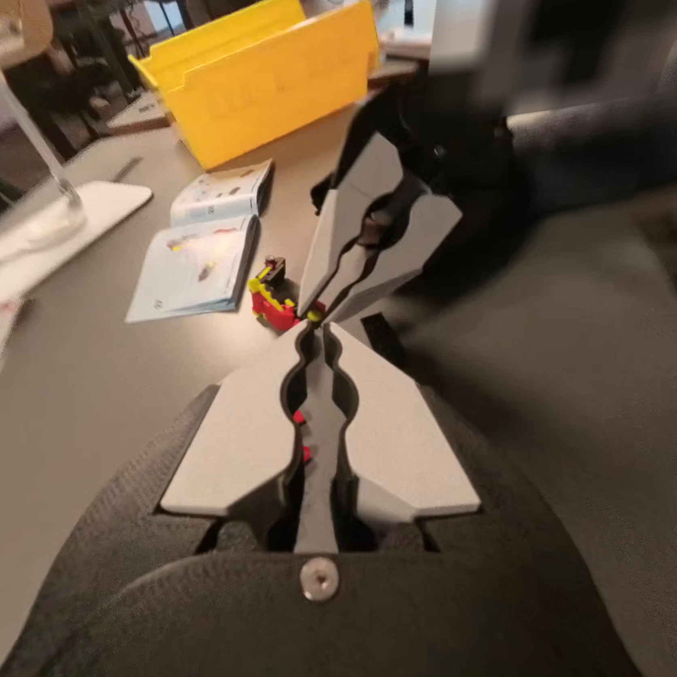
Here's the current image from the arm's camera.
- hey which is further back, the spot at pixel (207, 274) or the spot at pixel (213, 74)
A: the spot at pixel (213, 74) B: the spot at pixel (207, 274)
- A
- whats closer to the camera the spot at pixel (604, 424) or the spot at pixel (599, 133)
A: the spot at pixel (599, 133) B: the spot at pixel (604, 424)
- B
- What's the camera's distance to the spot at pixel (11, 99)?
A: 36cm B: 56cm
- A
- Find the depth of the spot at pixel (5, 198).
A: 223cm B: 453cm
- A
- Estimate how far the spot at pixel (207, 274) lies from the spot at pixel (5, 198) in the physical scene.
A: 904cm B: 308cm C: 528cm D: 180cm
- B
